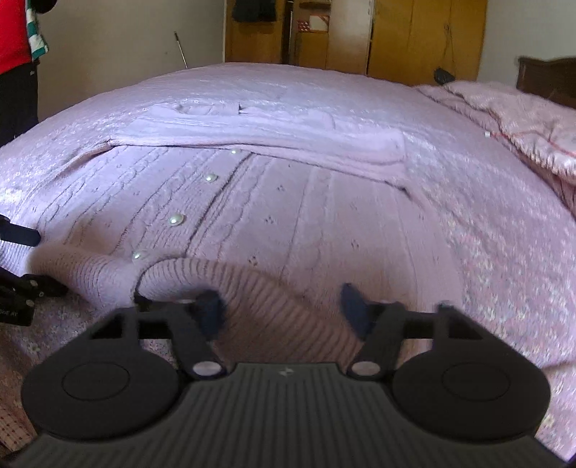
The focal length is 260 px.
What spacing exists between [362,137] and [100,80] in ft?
6.935

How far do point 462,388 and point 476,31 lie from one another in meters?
3.352

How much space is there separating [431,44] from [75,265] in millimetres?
3148

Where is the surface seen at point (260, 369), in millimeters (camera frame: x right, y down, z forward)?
(-6, 34, 56)

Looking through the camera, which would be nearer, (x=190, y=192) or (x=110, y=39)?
(x=190, y=192)

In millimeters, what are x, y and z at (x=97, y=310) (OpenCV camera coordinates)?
(-117, 53, 128)

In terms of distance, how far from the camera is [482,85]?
3.405 feet

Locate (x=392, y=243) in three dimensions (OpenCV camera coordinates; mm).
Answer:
(90, 16, 221)

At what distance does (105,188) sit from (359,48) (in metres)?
2.843

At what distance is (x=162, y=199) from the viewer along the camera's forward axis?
0.848ft

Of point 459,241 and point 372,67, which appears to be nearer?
point 459,241

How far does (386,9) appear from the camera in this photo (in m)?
1.927

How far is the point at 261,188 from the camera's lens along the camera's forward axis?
0.282 meters

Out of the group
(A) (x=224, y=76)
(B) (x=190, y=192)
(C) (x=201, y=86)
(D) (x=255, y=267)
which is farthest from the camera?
(A) (x=224, y=76)

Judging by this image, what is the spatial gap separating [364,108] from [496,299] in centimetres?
59.7

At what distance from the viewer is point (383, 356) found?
6.0cm

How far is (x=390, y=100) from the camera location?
2.593 feet

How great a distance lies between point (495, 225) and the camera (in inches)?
10.95

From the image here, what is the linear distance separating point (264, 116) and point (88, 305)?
1.487ft

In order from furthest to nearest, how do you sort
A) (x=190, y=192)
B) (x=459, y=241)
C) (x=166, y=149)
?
(x=166, y=149)
(x=190, y=192)
(x=459, y=241)

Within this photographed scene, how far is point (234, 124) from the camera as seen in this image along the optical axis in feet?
1.461

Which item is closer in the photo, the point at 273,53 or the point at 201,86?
the point at 201,86

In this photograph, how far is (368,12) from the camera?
6.571 ft
